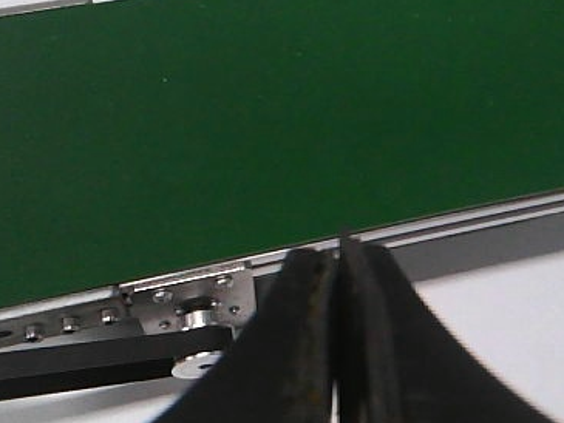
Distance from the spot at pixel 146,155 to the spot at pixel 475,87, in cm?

15.3 cm.

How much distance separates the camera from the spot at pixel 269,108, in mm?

342 mm.

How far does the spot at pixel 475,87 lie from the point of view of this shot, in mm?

344 mm.

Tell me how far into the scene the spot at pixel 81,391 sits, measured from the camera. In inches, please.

14.2 in.

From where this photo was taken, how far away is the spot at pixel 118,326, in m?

0.332 m.

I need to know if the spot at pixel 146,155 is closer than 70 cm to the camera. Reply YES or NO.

YES.

